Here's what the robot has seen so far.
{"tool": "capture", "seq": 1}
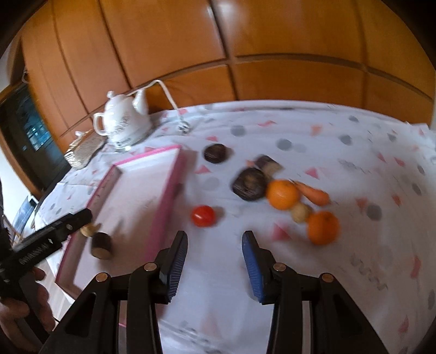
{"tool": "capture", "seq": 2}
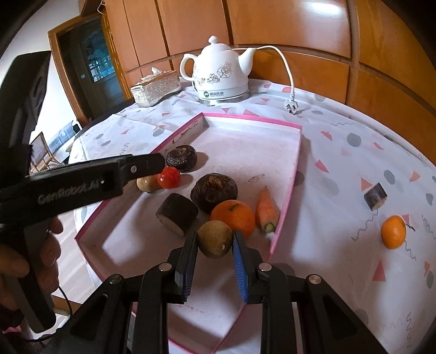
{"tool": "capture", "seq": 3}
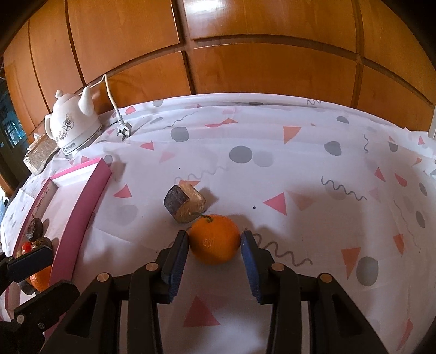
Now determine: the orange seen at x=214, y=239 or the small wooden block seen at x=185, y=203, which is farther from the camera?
small wooden block
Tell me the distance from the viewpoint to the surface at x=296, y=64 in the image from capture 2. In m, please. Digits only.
0.323
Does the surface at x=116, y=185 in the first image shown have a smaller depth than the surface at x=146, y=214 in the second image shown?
nope
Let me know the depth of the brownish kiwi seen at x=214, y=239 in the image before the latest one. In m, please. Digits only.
0.110
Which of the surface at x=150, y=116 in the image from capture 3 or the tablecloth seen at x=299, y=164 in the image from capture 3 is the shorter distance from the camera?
tablecloth seen at x=299, y=164 in the image from capture 3
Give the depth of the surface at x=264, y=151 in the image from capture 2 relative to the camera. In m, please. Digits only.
0.233
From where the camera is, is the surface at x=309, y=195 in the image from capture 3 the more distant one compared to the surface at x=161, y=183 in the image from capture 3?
nope
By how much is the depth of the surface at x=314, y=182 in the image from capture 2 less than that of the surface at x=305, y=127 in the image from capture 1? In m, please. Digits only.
0.095
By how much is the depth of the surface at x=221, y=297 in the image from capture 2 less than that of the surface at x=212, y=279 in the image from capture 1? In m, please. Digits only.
0.039
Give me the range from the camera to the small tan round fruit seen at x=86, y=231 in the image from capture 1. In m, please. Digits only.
0.225
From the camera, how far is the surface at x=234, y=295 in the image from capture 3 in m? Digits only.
0.108
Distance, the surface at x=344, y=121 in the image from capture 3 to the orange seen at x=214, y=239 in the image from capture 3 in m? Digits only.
0.342
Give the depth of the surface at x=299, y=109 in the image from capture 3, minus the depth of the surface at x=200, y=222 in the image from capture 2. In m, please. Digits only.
0.104
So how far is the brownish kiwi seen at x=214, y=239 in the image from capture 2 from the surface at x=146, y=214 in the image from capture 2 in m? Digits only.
0.113
